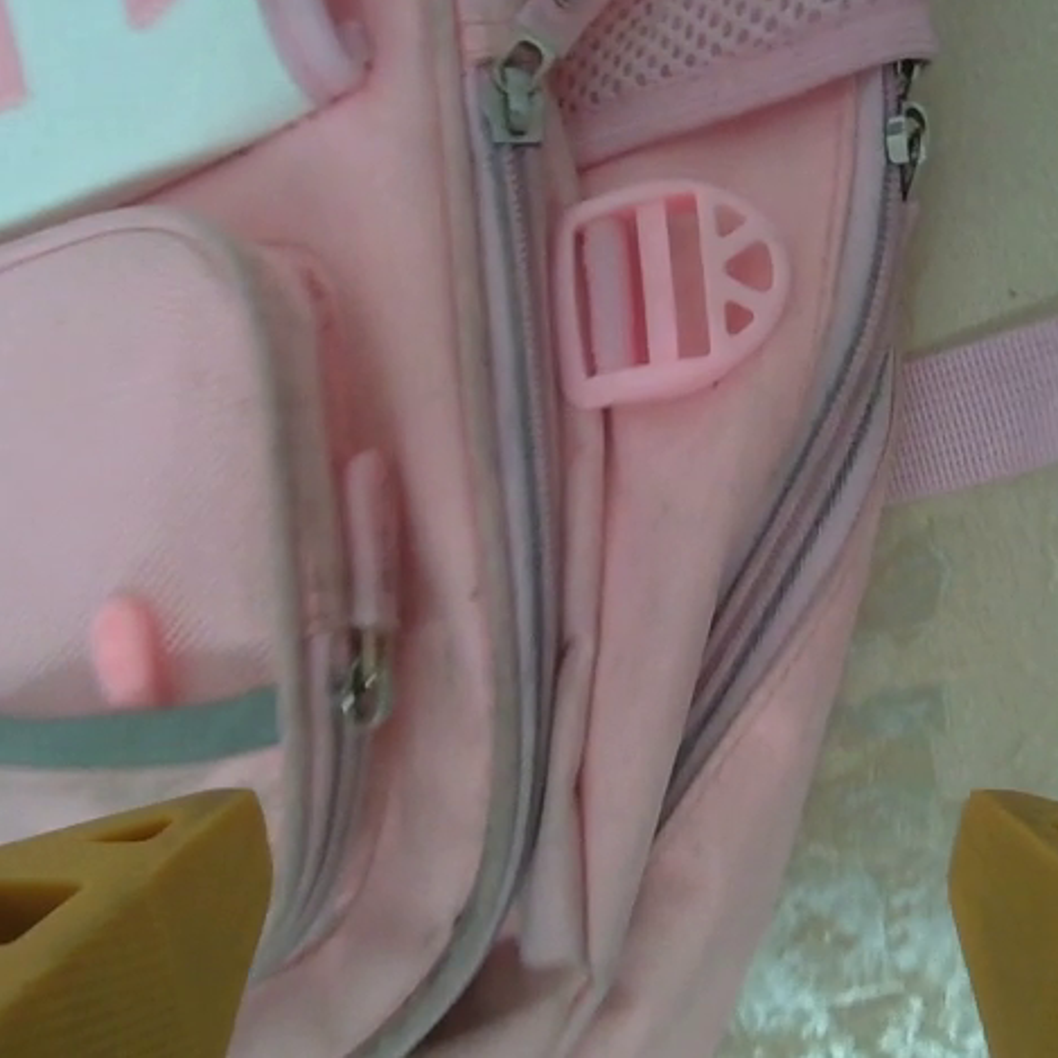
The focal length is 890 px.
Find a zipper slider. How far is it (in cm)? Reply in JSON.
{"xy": [907, 131], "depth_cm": 14.0}
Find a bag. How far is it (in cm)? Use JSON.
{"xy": [395, 465], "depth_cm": 15.2}
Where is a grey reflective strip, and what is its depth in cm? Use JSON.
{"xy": [240, 725], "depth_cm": 13.9}
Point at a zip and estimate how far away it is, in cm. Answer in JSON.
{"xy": [786, 562], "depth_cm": 14.8}
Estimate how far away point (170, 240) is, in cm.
14.8
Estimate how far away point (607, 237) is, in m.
0.143
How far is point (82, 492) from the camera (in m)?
0.162
